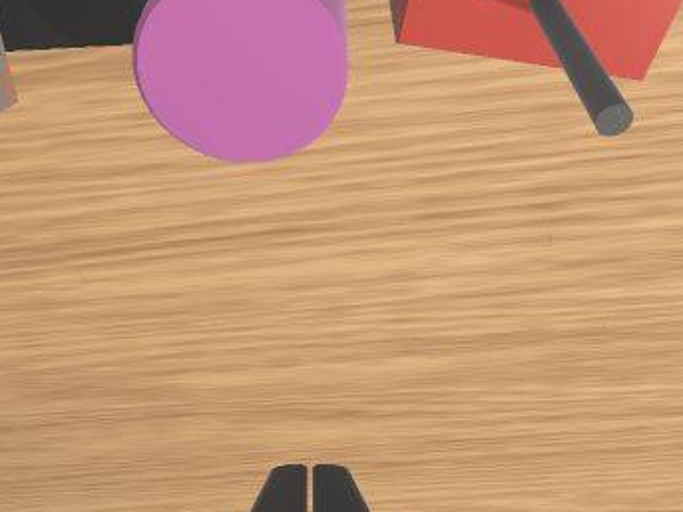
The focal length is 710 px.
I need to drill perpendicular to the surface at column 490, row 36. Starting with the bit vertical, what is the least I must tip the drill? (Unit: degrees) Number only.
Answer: 0
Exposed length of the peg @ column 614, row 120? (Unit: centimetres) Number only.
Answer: 5.4
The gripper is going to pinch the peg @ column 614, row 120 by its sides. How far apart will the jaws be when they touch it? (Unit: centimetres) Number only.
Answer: 0.6
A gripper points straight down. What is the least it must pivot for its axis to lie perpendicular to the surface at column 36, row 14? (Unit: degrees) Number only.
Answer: 0
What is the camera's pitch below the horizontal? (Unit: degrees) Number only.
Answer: 49
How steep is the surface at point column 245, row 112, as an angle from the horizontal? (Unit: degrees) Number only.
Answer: 0
